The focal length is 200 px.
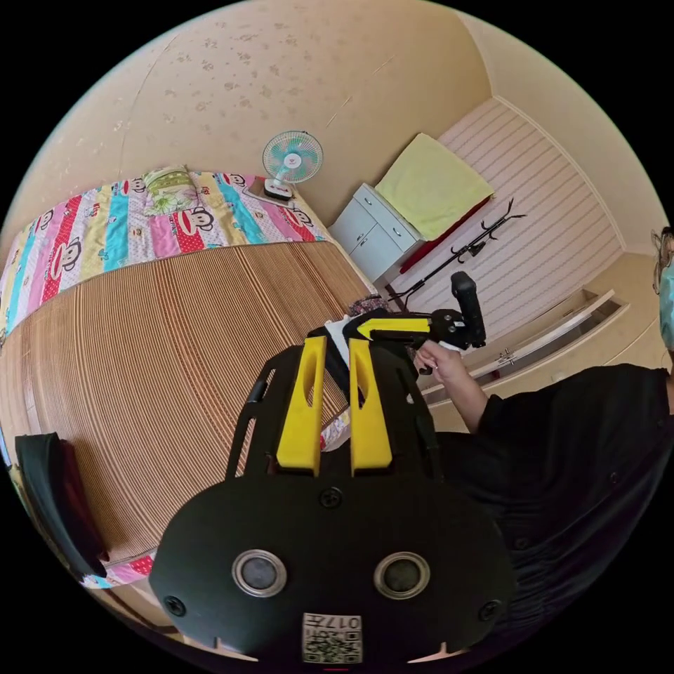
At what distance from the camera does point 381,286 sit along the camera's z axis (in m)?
2.74

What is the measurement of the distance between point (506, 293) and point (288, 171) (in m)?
2.78

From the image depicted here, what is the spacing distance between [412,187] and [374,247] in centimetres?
91.5

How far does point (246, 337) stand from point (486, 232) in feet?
8.64

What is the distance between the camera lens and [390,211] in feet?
6.47

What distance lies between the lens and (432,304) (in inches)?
102.92

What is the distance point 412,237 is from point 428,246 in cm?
35.2

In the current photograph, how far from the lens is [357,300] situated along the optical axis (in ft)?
3.62

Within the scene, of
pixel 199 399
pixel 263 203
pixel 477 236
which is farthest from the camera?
pixel 477 236

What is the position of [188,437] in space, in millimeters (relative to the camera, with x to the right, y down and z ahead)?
(-435, 264, 430)

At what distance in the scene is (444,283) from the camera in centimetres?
238.2

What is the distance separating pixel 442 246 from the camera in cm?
212.3

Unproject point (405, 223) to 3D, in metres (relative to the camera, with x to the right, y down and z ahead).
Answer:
(0.751, -1.389, 1.955)

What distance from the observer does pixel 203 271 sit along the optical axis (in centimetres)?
66.9

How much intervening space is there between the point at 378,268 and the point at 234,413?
227.5cm

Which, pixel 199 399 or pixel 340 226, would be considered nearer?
pixel 199 399

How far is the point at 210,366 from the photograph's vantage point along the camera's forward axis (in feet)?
1.81

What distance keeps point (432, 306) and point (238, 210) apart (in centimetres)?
255.9

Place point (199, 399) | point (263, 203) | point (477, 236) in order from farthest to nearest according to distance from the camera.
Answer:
point (477, 236) > point (263, 203) > point (199, 399)

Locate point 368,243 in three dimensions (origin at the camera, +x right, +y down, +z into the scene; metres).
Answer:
(0.361, -1.266, 2.272)

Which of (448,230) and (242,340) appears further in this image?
(448,230)

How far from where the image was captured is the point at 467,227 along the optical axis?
1.86m
